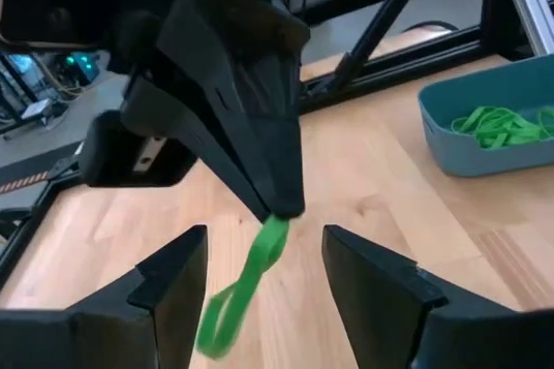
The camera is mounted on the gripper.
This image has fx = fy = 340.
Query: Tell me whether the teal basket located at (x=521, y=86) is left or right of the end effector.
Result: right
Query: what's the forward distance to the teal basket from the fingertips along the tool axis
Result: approx. 0.263 meters
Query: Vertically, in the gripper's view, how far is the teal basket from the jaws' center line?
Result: up by 0.036 meters
